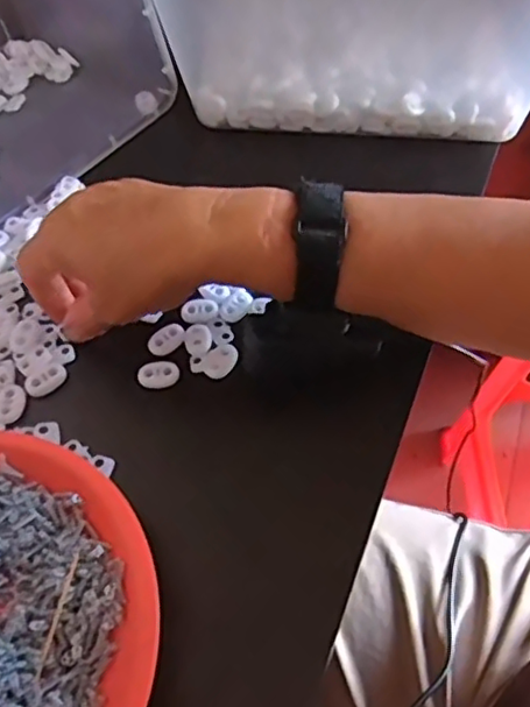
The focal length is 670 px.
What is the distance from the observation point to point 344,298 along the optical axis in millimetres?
340

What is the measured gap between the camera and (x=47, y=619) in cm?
31.5

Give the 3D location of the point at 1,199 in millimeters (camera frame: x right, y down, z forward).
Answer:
(-179, -106, 468)

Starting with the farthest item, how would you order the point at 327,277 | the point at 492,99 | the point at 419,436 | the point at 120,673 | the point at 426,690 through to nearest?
the point at 419,436 → the point at 492,99 → the point at 426,690 → the point at 327,277 → the point at 120,673

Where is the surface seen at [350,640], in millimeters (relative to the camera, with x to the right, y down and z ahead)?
(55, 180, 440)

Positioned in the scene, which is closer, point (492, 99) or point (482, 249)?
point (482, 249)

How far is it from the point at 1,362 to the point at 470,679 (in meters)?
0.341

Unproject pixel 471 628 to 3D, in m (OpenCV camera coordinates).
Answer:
(0.133, 0.175, 0.436)

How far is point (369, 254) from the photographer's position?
0.327 m

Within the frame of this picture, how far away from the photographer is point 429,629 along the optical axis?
1.433 ft

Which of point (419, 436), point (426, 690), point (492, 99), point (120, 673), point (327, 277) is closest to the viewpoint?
point (120, 673)

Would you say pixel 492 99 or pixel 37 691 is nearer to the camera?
pixel 37 691

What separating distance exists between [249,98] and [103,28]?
12.9 cm

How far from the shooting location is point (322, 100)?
0.474m

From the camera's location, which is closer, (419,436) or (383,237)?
(383,237)

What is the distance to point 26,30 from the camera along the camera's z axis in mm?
546

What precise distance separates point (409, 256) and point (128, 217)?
139 millimetres

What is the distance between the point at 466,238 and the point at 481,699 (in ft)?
0.949

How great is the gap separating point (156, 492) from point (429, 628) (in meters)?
0.207

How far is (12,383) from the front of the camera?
390mm

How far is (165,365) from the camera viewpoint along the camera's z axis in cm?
39.1

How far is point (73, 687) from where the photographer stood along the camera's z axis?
30.0cm

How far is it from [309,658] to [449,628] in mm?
156
